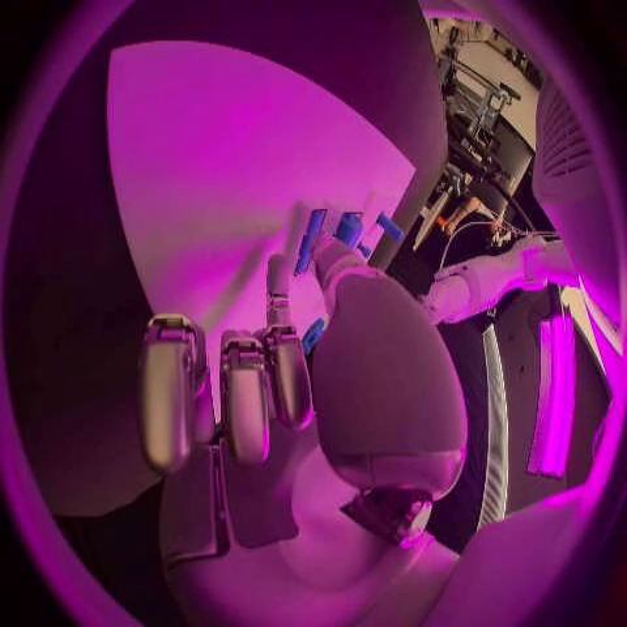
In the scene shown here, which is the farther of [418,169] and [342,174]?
[418,169]

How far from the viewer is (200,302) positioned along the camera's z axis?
10.8 cm

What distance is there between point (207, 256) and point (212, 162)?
44mm

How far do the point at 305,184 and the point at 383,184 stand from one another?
5.77 inches

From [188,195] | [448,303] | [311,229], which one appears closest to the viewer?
[188,195]

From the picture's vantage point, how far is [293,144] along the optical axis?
8.6 centimetres

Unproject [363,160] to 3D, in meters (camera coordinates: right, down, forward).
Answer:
(0.052, -0.116, 0.139)

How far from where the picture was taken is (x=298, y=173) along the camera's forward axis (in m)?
0.103

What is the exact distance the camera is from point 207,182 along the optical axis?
6.7 centimetres

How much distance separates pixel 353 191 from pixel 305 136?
0.088 meters

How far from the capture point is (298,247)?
0.511 ft

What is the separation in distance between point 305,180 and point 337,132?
0.038 metres

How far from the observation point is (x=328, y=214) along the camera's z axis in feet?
0.442

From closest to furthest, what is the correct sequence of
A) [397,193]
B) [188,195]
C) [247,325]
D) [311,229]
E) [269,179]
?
[188,195], [269,179], [311,229], [247,325], [397,193]

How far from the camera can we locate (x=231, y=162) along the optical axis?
7.0 centimetres

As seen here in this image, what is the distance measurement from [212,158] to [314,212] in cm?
7.7

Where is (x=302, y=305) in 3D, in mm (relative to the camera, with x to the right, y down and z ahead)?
(-8, -9, 244)

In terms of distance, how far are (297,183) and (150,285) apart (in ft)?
0.339

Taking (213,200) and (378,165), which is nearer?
(213,200)

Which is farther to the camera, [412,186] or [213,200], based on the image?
[412,186]

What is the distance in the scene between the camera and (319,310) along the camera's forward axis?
1.062 ft

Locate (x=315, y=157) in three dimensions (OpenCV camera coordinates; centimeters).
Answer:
(0.5, -8.5, 10.3)

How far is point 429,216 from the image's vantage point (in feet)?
4.070
